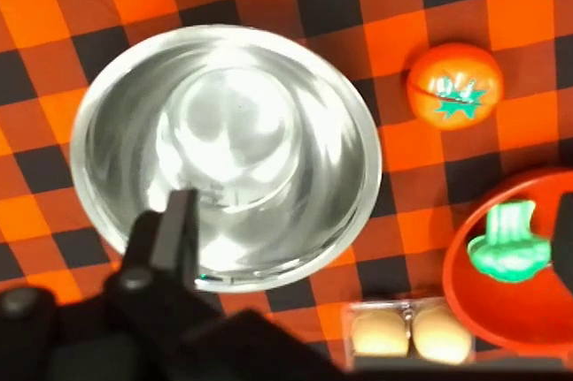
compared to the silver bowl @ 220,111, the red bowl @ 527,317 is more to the right in this shot.
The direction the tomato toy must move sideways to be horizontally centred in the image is left.
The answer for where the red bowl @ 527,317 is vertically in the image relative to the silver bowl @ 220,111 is down.
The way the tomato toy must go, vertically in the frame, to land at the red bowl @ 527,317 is down.
